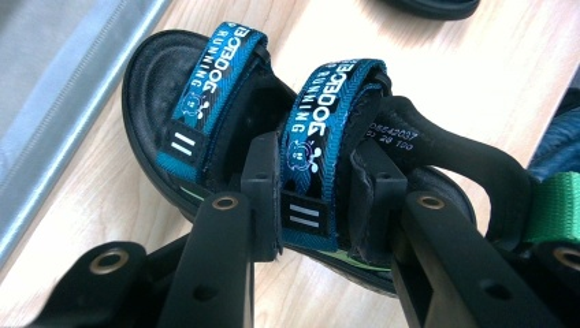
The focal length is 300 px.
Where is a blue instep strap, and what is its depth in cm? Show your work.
Position in the image: (220, 71)
Edges: (172, 174), (244, 25)
Size in pixels = √((244 - 172)² + (174 - 25)²) = 165 px
Physical size ≈ 7.2 cm
Depth = focal length · physical size / size in pixels = 300 · 7.2 / 165 = 13.1 cm
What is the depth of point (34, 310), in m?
0.192
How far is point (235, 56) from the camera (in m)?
0.122
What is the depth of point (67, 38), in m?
0.199
